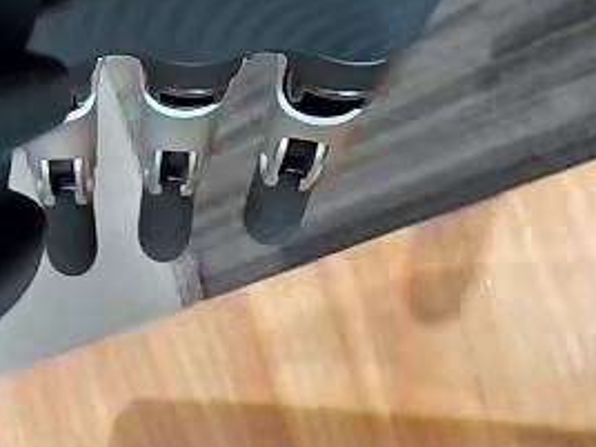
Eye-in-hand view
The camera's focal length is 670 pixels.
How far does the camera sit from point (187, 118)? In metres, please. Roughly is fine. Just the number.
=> 0.16
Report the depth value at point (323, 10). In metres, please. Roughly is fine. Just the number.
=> 0.09
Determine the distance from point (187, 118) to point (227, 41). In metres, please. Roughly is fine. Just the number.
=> 0.07
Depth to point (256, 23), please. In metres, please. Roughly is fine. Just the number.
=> 0.09
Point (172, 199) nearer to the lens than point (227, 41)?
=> no
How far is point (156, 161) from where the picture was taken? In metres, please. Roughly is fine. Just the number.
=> 0.17
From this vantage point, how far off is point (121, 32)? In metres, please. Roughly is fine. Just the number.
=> 0.08
